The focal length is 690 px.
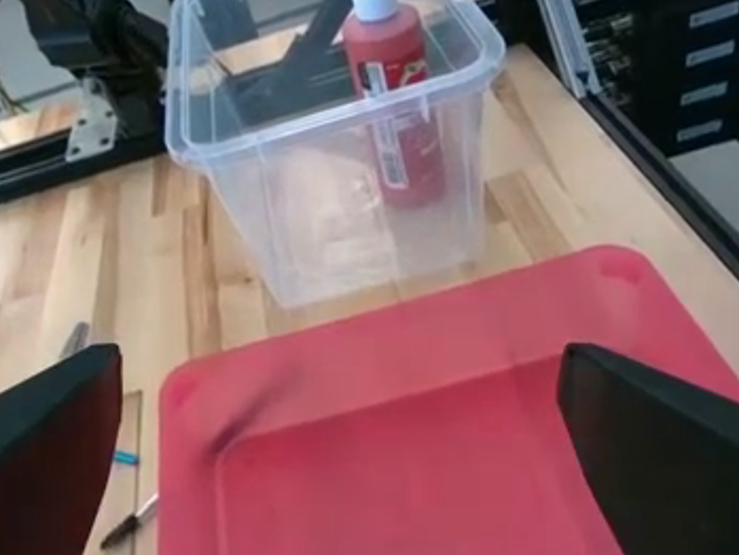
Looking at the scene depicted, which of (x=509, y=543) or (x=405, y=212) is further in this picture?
(x=405, y=212)

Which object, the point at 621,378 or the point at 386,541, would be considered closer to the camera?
the point at 621,378

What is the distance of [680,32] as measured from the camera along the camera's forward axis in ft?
2.175

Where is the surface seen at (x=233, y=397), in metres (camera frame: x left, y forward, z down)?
(0.076, 0.378, 0.066)

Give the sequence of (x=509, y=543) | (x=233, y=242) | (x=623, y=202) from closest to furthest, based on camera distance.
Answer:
(x=509, y=543)
(x=623, y=202)
(x=233, y=242)

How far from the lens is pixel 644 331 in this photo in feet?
1.208

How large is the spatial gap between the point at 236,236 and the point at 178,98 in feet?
0.503

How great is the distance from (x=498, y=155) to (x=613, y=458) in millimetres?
458

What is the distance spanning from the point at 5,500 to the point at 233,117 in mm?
460

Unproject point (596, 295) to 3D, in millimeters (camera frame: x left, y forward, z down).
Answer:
(-117, 376, 9)

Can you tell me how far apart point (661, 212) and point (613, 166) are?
57 millimetres

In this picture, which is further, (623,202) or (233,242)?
(233,242)

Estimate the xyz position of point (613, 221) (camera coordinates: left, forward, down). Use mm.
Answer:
(-156, 466, -37)

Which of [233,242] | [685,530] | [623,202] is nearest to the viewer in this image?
[685,530]

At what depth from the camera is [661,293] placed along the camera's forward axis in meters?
0.343

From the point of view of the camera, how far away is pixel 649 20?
0.651 m

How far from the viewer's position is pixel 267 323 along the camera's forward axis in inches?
18.09

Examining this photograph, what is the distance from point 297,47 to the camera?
55.5 cm

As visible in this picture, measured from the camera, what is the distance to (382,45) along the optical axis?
16.60 inches

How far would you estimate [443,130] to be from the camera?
0.371m

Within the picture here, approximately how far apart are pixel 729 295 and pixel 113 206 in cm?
47.2

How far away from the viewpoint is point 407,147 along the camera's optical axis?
1.228 ft

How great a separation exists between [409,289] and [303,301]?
0.231ft
